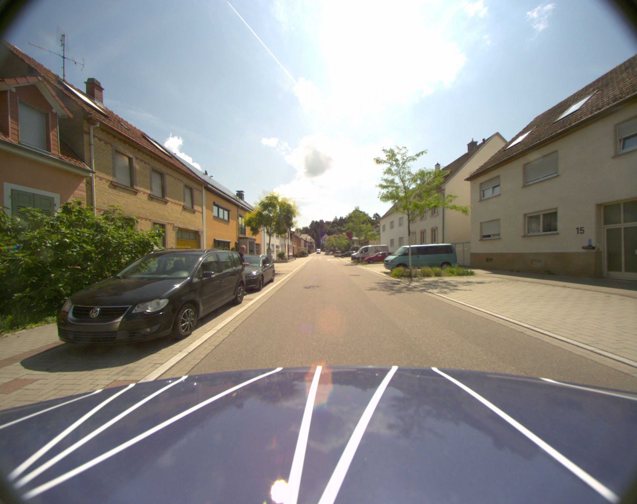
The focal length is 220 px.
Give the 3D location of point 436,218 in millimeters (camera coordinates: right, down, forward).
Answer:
(11768, -3649, 22628)

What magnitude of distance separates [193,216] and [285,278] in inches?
315

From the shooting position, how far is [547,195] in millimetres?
11569

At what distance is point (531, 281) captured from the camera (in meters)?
10.5

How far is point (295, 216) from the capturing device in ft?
60.5

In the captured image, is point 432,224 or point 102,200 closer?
point 102,200

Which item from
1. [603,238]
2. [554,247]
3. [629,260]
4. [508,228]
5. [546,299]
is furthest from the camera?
[508,228]

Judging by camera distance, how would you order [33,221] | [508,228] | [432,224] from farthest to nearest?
[432,224] > [508,228] > [33,221]

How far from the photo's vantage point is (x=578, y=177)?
33.5 feet

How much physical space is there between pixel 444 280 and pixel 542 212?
6331 millimetres

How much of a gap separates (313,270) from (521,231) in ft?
47.6

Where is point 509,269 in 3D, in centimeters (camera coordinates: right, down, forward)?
(1175, 95, 1386)

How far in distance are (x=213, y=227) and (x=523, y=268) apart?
21472 mm

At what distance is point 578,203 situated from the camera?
33.5 ft

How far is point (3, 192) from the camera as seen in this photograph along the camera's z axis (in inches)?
253

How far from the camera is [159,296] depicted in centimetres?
379

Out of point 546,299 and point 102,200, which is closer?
point 546,299

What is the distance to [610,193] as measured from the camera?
9084 millimetres

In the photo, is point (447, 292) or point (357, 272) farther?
point (357, 272)

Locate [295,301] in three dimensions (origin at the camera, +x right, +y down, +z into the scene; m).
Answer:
(-0.83, 1.60, 7.65)

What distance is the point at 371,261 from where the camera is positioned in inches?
1082

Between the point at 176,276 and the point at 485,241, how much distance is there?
1844 cm

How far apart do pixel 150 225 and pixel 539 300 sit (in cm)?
1680
